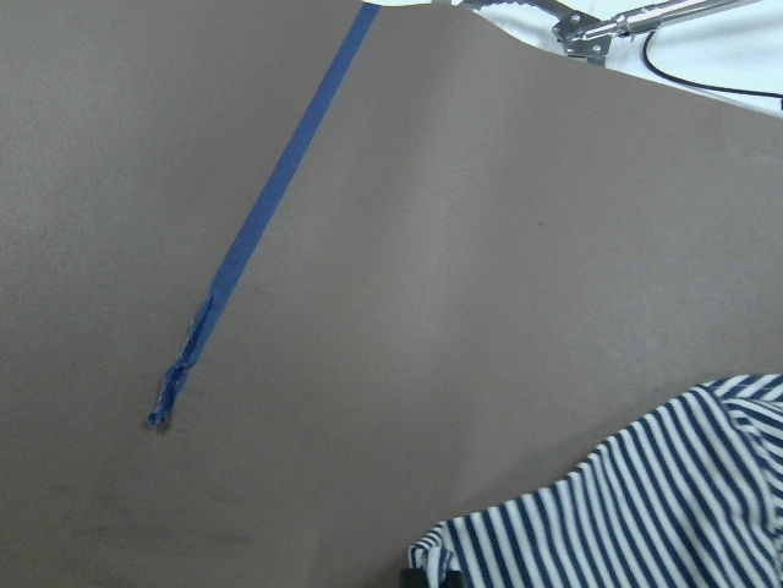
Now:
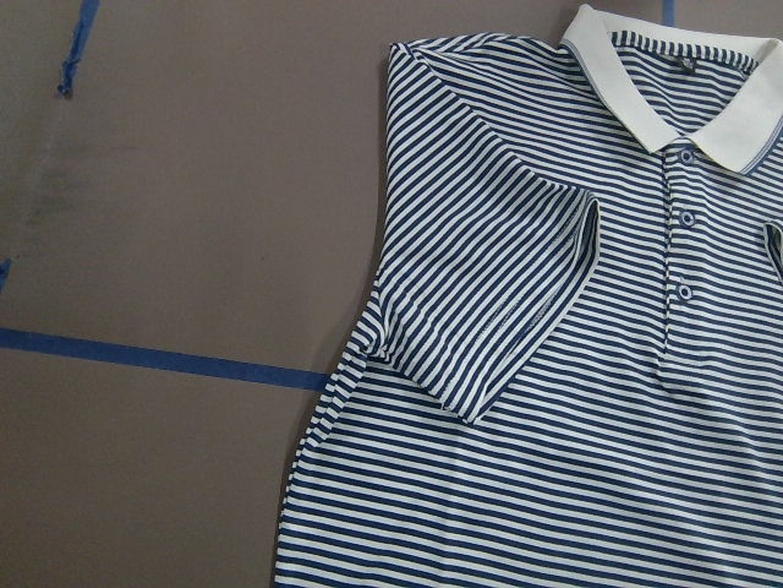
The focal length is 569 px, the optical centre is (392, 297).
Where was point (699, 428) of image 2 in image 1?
out of view
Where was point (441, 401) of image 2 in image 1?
out of view
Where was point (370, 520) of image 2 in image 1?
out of view
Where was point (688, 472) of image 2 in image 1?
out of view
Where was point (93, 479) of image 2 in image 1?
out of view
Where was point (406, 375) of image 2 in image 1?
out of view
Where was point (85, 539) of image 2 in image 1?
out of view
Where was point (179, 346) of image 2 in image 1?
out of view
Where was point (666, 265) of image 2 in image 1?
out of view
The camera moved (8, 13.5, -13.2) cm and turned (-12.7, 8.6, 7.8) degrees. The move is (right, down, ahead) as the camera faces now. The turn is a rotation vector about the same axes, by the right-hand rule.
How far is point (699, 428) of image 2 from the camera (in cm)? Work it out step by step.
In image 1: out of view, so can't triangulate
Estimated depth ≈ 33.6 cm
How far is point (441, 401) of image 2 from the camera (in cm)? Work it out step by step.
In image 1: out of view, so can't triangulate
Estimated depth ≈ 30.8 cm
